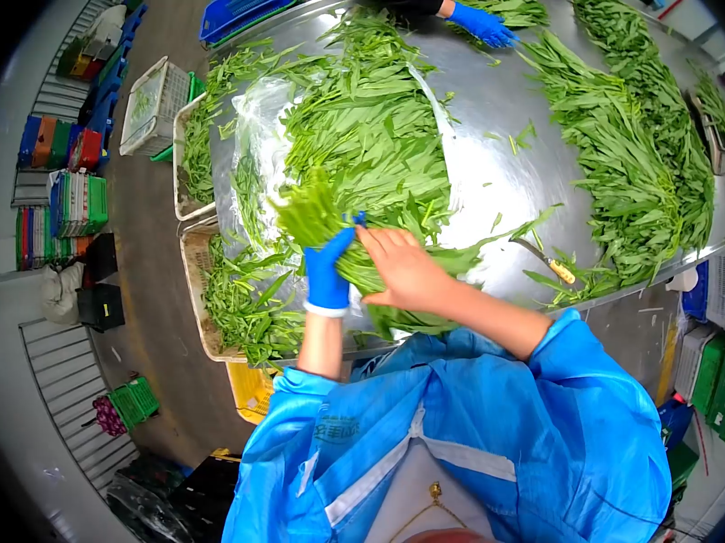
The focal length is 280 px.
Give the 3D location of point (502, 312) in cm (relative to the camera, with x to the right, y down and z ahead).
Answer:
(17.9, 5.3, 32.1)

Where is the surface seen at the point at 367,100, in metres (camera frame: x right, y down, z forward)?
(0.007, -0.403, 0.567)

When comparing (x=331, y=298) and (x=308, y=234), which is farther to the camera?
(x=331, y=298)

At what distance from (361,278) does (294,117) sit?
480 mm

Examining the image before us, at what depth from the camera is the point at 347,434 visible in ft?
0.81

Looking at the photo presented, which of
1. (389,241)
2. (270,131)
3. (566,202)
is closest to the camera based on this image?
(389,241)

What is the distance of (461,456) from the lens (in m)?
0.16

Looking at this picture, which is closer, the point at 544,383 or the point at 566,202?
the point at 544,383

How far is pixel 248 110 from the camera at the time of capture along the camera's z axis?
0.67m

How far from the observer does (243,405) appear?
136.5 cm

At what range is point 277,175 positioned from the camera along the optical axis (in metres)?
0.68

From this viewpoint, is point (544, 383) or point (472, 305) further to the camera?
point (472, 305)

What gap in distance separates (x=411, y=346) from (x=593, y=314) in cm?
136.2

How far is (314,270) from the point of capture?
1.236ft

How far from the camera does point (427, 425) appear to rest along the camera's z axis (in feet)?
0.69

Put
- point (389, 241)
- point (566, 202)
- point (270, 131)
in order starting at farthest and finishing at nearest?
point (270, 131)
point (566, 202)
point (389, 241)

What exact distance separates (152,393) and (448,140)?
2.74 metres

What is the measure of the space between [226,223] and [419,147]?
556 mm

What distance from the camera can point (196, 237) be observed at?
3.395 ft

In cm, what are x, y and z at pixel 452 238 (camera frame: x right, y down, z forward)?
(20.2, -7.5, 59.9)

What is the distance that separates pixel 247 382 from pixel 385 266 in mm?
1369

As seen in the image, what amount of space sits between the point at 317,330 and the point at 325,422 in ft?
0.49

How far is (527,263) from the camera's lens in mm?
572
